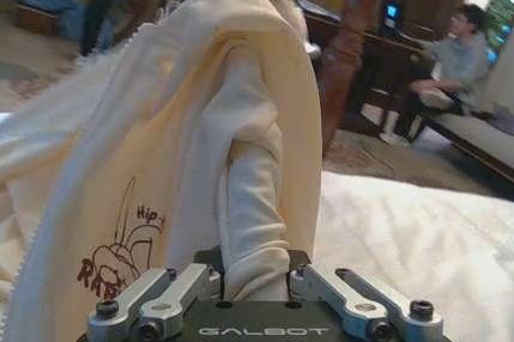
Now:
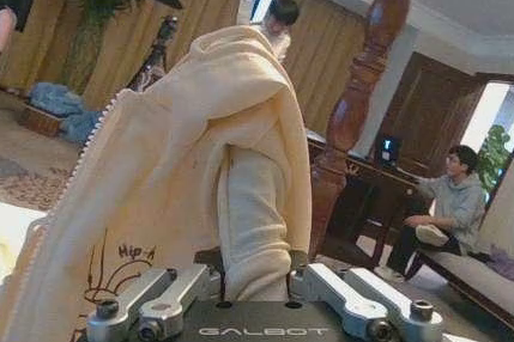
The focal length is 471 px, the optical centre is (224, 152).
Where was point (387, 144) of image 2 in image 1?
[391, 10]
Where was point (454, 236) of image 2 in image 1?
[458, 97]
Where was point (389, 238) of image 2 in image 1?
[394, 105]
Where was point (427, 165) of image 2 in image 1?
[431, 28]
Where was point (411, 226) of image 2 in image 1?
[415, 91]
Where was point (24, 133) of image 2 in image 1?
[23, 34]
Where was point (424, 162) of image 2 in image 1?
[429, 25]
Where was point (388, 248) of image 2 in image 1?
[393, 114]
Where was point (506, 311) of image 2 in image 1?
[505, 164]
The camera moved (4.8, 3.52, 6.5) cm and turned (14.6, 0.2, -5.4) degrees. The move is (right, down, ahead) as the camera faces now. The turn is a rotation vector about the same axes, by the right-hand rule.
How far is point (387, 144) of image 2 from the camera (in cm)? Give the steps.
Match in image 1: (391, 10)
Lens distortion: small
With the camera's turn undone = (391, 10) rotated by (-14.6, -0.2, 5.4) degrees = (389, 149)
Disparity in y = 149 - 144 = 5 px, too small to triangulate
Estimated depth ≈ 377.5 cm
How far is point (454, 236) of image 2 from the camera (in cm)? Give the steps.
Match in image 1: (458, 97)
Lens distortion: small
With the camera's turn undone = (458, 97) rotated by (-14.6, -0.2, 5.4) degrees = (456, 240)
Disparity in y = 240 - 236 = 4 px, too small to triangulate
Estimated depth ≈ 365.6 cm
